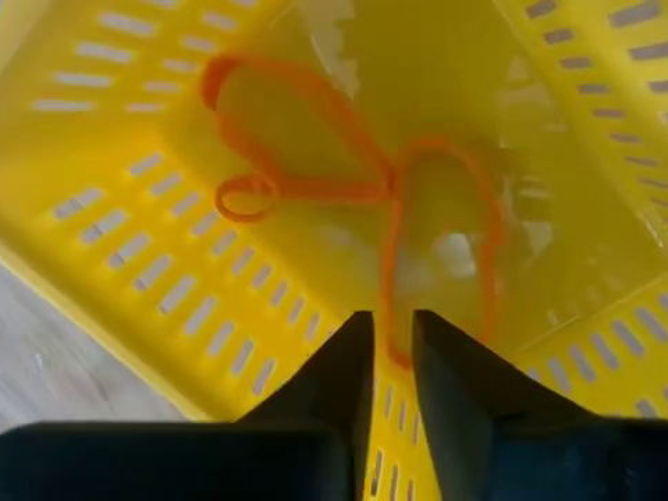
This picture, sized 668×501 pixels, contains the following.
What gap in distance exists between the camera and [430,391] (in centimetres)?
8.7

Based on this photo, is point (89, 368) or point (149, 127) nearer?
point (149, 127)

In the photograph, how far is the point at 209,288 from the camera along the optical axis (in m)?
0.11

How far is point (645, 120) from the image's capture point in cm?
8.7

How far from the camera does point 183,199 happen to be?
4.72 inches

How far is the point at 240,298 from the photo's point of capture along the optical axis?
118 millimetres

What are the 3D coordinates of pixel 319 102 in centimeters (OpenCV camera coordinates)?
(-0.4, -3.8, 11.7)

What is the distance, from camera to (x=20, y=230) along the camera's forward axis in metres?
0.09

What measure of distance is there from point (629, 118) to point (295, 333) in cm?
9.6

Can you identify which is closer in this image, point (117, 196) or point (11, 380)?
point (117, 196)

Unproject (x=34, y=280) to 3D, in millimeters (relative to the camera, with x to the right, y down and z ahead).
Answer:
(-56, 6, 86)

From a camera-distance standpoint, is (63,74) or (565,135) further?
(565,135)

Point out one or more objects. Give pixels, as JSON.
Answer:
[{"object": "orange rubber band", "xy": [387, 327]}]

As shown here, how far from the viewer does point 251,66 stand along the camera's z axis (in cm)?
11.4

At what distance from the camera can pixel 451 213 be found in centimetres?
12.4

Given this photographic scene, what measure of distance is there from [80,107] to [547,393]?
0.10 meters

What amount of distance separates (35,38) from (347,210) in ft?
0.26
